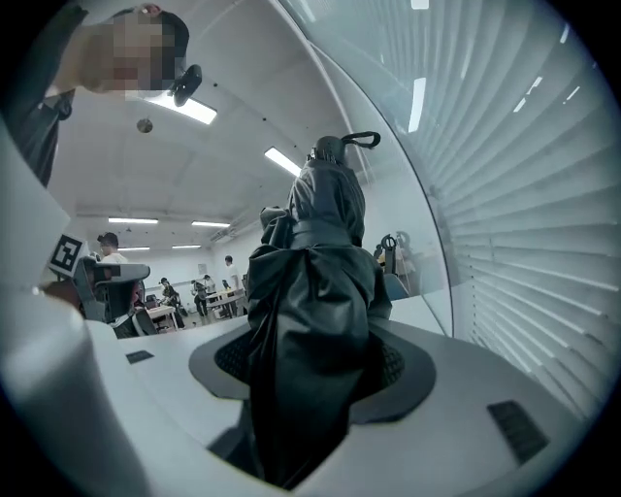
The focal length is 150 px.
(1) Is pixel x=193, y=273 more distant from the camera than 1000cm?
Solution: No.
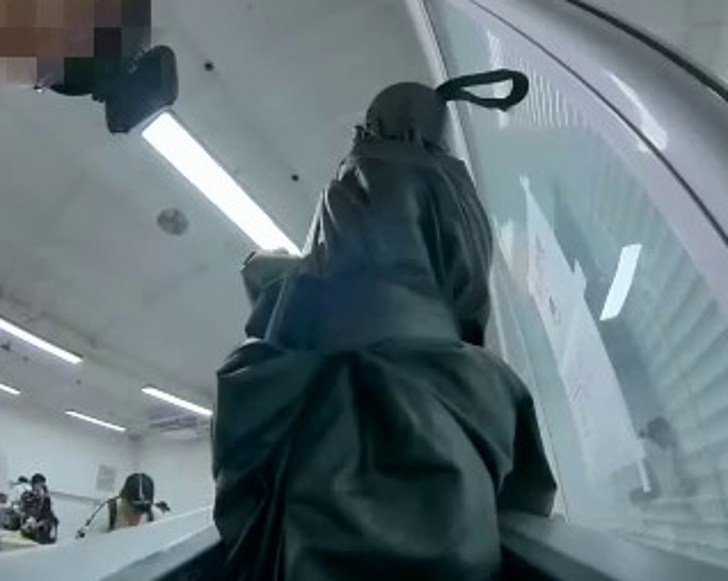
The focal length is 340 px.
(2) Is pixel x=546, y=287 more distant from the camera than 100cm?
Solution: No.
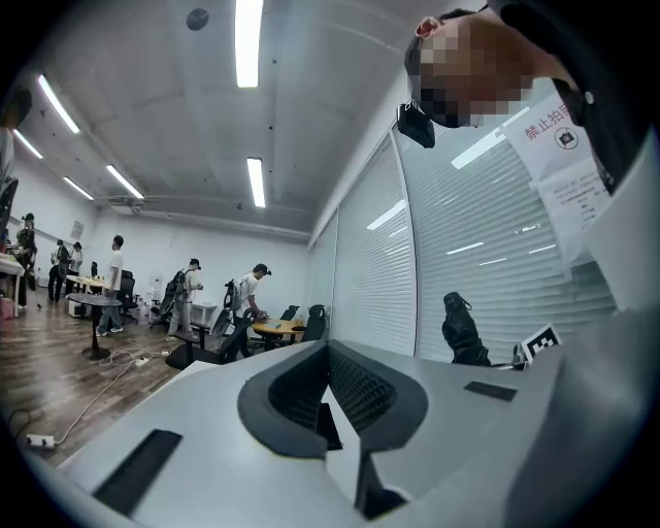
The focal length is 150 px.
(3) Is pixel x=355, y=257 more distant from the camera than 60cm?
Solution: Yes.
